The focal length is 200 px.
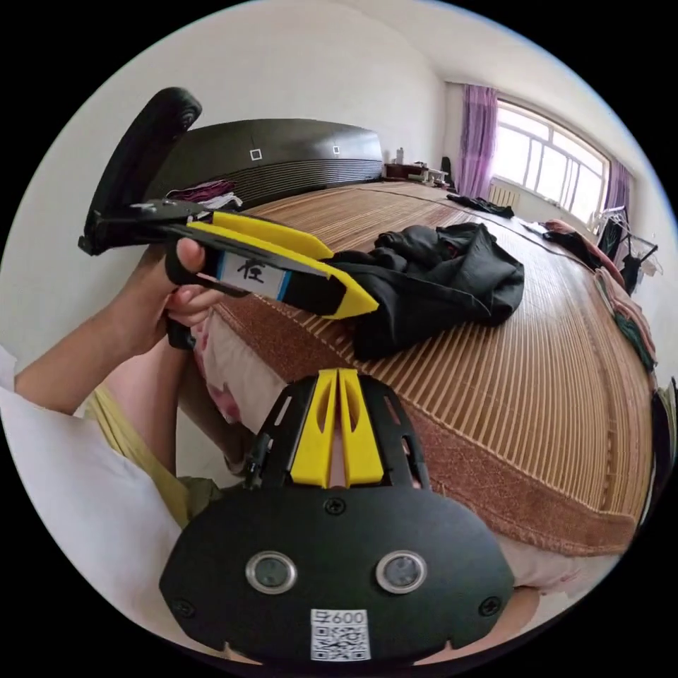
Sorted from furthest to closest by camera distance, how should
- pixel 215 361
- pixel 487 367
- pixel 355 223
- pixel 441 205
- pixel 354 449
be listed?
pixel 441 205 > pixel 355 223 > pixel 215 361 > pixel 487 367 > pixel 354 449

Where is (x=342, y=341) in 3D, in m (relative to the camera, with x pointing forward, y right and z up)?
(0.266, 0.005, 0.008)

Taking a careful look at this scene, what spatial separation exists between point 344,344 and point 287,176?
1674 millimetres

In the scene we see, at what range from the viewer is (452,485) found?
0.486 ft

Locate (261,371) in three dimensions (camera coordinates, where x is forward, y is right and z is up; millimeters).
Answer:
(252, -101, -32)

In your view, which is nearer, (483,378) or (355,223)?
(483,378)

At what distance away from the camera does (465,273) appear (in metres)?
0.285

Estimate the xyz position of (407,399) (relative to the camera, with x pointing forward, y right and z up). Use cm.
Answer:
(21.4, 7.9, -5.9)

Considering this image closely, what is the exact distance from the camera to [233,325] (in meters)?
0.297

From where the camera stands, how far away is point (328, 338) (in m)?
0.269

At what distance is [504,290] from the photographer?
11.64 inches

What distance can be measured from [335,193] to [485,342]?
123.8 cm

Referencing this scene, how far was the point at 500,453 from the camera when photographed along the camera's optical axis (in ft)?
0.512

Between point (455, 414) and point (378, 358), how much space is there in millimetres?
116

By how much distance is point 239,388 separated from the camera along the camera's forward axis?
10.91 inches

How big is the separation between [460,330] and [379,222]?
0.512 meters

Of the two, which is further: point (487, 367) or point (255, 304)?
point (255, 304)

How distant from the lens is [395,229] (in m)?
0.544

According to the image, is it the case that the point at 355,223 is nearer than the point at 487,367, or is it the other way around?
the point at 487,367

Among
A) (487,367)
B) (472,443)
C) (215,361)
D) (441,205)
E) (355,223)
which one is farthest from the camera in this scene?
(441,205)

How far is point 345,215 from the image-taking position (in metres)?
0.652

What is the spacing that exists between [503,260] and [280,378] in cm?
55.3

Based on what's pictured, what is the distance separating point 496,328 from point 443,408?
19.4 cm
